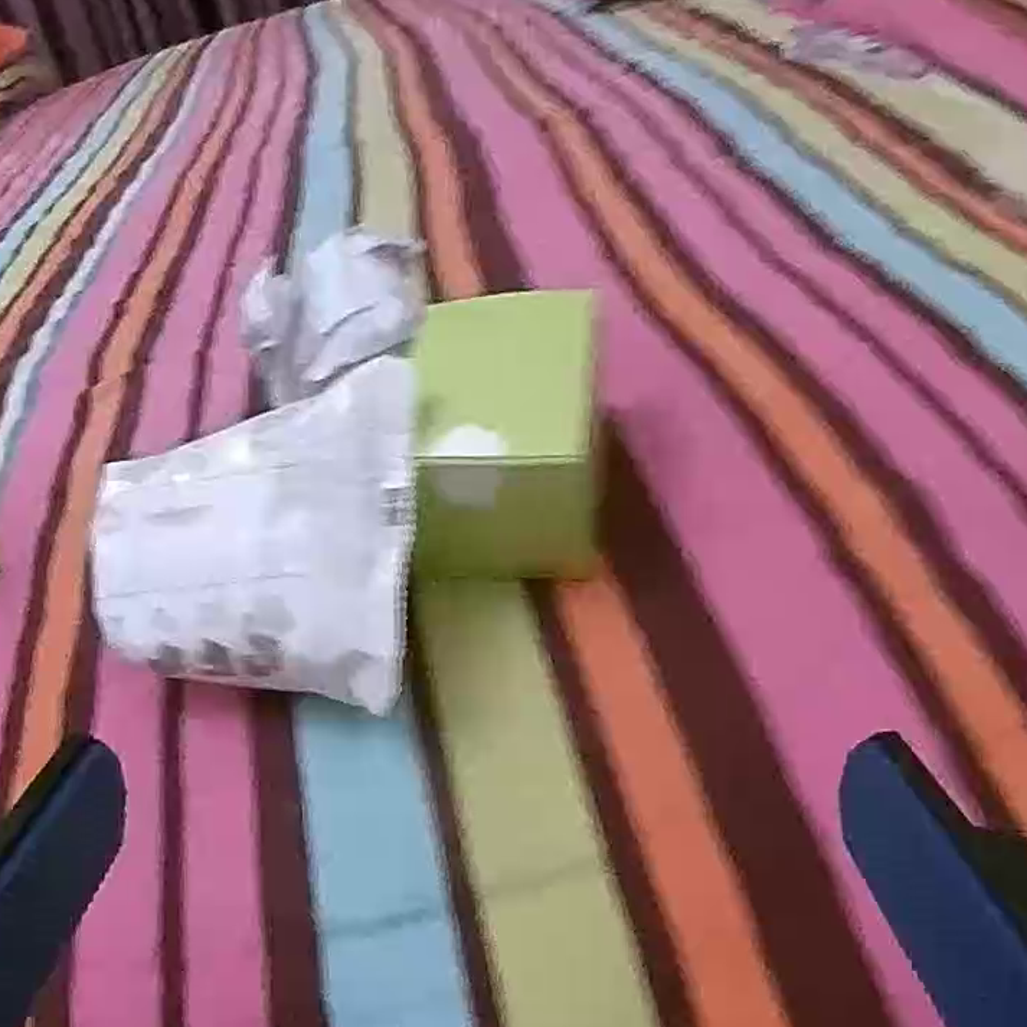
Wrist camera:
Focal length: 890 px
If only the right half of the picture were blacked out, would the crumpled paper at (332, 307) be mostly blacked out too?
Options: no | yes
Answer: no
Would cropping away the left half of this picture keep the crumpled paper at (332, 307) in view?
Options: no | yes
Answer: no
